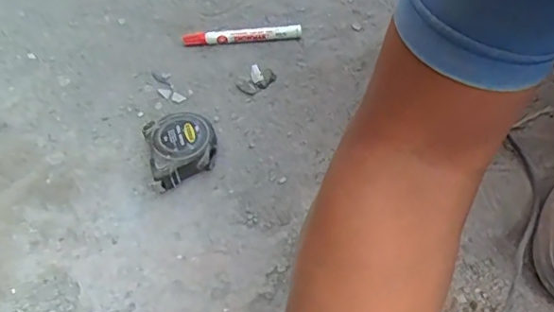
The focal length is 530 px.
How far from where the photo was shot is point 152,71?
660mm

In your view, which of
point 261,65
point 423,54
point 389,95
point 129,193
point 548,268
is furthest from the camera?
point 261,65

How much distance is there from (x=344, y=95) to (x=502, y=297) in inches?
11.29

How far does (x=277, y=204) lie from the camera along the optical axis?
22.25 inches

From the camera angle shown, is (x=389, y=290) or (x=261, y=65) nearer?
(x=389, y=290)

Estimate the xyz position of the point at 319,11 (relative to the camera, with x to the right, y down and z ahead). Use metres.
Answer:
(0.058, -0.193, 0.707)

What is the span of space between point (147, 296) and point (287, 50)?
1.113 ft

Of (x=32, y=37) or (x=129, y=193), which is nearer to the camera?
(x=129, y=193)

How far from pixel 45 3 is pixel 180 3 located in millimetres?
172

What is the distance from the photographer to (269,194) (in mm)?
570

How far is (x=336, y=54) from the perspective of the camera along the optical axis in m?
0.671

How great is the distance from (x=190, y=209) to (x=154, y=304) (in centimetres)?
10.2

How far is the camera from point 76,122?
2.069 ft

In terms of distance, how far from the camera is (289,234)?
1.803ft

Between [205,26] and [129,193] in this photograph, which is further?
[205,26]

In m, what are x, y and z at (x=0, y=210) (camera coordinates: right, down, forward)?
(-0.283, 0.056, 0.572)

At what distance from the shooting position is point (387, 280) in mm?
262

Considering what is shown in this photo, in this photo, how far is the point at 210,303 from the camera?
1.684 ft

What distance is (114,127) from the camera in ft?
2.040

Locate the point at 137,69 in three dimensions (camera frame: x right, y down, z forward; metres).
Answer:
(-0.168, -0.106, 0.664)

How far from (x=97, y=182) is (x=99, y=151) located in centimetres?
3.9

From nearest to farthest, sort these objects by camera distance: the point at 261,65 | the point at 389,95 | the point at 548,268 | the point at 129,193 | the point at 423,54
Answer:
1. the point at 423,54
2. the point at 389,95
3. the point at 548,268
4. the point at 129,193
5. the point at 261,65

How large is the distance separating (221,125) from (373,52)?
8.57 inches
